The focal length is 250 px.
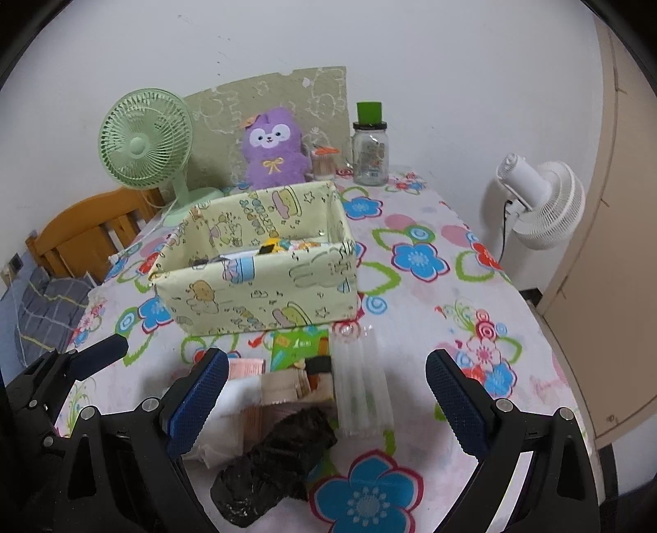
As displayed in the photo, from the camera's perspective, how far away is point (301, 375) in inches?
7.18

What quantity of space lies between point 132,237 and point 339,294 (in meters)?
0.782

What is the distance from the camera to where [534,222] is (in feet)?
1.616

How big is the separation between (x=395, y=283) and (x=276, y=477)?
0.789 ft

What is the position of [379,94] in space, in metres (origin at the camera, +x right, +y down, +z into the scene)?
(0.129, -0.453, 0.482)

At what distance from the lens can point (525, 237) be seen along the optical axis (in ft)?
1.716

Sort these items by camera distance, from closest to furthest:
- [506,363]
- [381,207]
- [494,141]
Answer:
[506,363]
[381,207]
[494,141]

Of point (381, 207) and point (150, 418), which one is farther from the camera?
point (381, 207)

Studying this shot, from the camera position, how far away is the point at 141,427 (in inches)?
2.05

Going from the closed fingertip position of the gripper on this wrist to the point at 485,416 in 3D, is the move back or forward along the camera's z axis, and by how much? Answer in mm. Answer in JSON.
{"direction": "back", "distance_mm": 70}

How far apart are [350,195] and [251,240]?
242 millimetres

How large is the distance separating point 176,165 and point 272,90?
0.943 ft

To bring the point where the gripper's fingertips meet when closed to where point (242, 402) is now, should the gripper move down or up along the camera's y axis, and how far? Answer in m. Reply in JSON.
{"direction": "down", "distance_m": 0.054}

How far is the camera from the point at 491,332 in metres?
0.227

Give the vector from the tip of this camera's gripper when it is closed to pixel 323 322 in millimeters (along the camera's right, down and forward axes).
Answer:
(-4, 7, 132)

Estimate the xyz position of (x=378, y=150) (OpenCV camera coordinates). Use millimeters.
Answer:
(107, -267, 460)

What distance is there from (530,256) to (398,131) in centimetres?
86.2

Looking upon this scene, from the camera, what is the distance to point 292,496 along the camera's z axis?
5.15 inches

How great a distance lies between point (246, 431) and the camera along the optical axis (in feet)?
0.569

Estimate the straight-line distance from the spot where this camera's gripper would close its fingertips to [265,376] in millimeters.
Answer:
79

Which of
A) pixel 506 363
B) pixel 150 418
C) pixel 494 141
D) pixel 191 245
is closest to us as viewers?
pixel 150 418

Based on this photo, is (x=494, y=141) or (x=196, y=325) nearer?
(x=196, y=325)

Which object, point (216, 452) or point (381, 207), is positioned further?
point (381, 207)

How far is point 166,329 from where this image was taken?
0.272 metres

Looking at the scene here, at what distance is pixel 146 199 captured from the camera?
0.555 m

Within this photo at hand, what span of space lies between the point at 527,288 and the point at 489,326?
3.933ft

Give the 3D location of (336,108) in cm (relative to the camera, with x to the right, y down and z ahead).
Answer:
(2.4, -41.7, 50.6)
